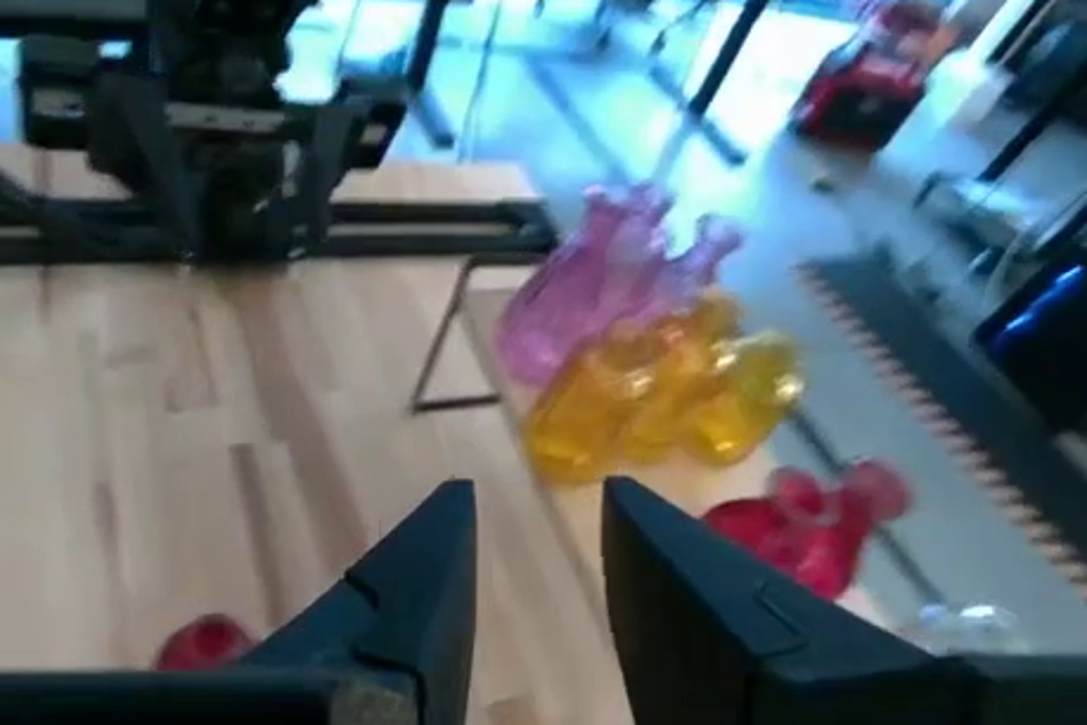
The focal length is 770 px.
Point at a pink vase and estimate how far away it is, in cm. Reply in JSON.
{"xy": [593, 283], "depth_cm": 49.9}
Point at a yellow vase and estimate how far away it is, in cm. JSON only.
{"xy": [735, 413], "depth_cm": 51.2}
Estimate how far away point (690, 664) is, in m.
0.07
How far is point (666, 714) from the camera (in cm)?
8.1
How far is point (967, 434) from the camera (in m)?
2.44
